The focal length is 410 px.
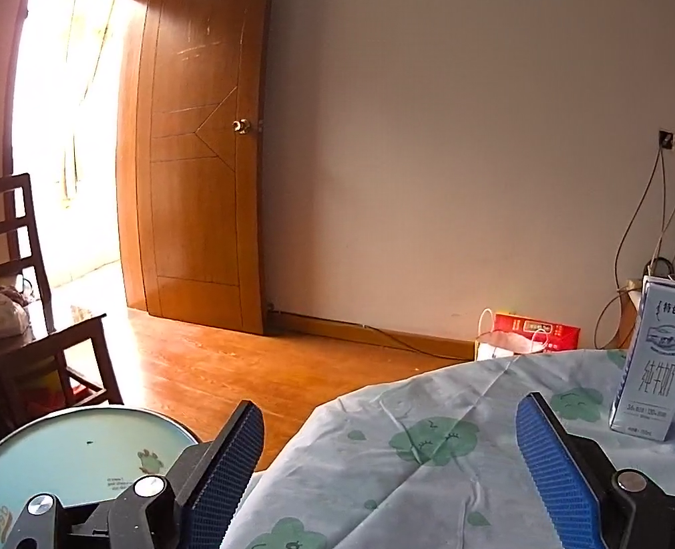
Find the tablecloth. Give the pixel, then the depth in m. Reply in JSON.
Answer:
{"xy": [425, 526], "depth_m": 0.198}

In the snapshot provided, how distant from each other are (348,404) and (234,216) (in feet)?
5.337

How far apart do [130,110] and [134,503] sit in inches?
93.30

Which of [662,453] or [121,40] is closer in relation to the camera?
[662,453]

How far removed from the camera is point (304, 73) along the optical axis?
66.04 inches

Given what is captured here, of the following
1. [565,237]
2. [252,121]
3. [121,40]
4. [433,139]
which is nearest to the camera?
[565,237]

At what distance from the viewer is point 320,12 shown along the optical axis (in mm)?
1583

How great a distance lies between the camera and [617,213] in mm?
1310

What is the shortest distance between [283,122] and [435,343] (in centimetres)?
118.4

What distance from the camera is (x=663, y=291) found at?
0.232m

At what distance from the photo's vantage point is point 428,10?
1.418 metres

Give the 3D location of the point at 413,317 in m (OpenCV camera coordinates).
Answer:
(0.326, 0.186, 1.750)

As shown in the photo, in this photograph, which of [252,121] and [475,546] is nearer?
[475,546]

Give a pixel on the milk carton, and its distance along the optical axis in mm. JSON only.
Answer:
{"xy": [659, 366], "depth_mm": 242}

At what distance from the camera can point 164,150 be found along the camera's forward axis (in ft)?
6.218

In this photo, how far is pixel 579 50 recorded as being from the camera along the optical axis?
1.225 m

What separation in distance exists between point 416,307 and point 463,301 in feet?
0.657

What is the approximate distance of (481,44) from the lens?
1378 mm

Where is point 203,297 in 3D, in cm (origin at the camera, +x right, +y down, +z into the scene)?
(-68.0, 11.1, 201.0)
